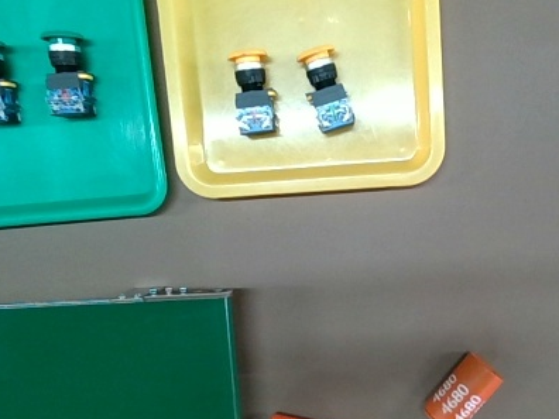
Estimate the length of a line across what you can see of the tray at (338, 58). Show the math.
True span: about 26.6 cm
Edge pixels: (165, 66), (440, 54)
Span in pixels = sqrt((440 - 165)^2 + (66 - 54)^2) = 275 px
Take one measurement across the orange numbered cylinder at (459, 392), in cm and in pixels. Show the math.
True span: about 4.5 cm
Edge pixels: (445, 380), (479, 409)
Span in pixels = sqrt((479 - 445)^2 + (409 - 380)^2) = 45 px
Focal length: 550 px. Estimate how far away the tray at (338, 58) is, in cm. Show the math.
Distance = focal length * true span / span in pixels = 550 * 26.6 / 275 = 53.2 cm
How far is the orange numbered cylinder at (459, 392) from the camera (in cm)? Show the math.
Distance = focal length * true span / span in pixels = 550 * 4.5 / 45 = 55.0 cm
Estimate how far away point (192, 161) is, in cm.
54.6
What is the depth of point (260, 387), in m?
0.599
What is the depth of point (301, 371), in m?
0.596
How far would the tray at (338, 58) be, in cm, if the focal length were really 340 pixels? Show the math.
Distance = focal length * true span / span in pixels = 340 * 26.6 / 275 = 32.9 cm
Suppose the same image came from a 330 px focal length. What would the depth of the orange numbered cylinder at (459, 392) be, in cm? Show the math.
Distance = focal length * true span / span in pixels = 330 * 4.5 / 45 = 33.0 cm
